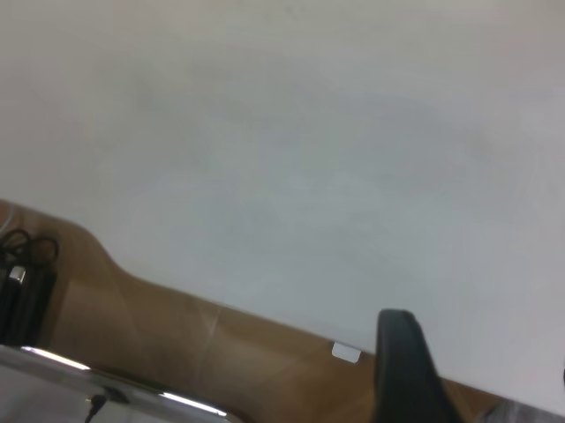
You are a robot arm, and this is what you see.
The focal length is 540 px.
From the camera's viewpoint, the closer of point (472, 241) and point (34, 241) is point (472, 241).
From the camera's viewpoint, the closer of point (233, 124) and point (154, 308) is point (233, 124).
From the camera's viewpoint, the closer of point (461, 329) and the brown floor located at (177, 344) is point (461, 329).
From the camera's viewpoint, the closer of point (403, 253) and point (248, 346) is point (403, 253).
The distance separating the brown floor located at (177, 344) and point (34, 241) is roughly 462 mm.
